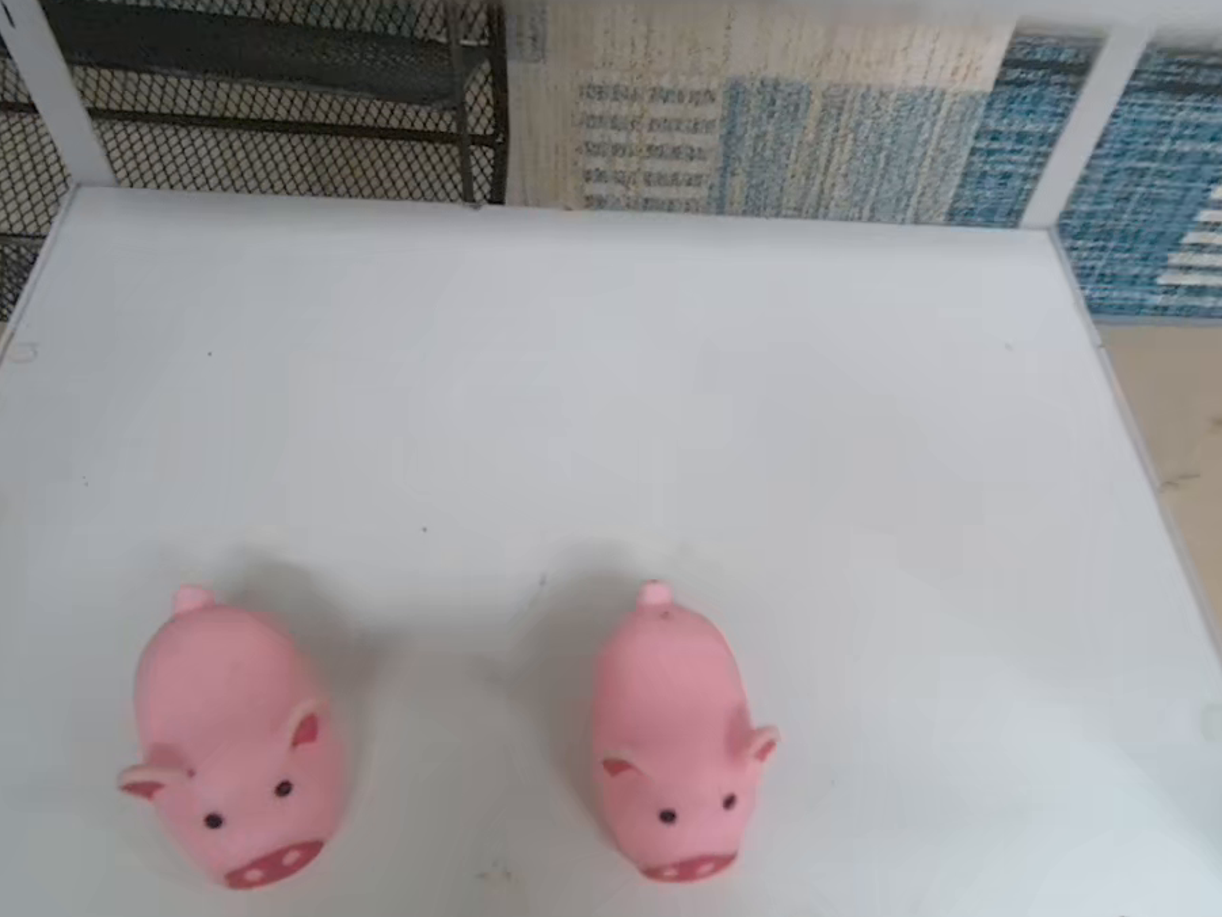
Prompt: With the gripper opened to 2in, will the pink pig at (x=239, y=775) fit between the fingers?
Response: Yes

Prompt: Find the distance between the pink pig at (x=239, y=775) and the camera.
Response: 15.1cm

